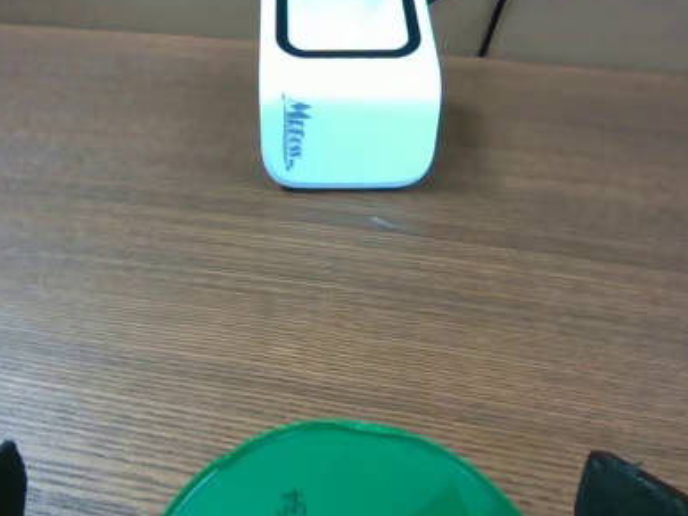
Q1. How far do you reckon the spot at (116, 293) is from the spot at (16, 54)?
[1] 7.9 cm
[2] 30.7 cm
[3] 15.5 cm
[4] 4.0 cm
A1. [2] 30.7 cm

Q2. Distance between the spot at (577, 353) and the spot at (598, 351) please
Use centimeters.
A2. 0.9 cm.

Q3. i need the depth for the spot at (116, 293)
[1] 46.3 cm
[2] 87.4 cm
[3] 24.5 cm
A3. [3] 24.5 cm

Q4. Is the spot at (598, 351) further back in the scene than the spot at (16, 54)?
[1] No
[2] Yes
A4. [1] No

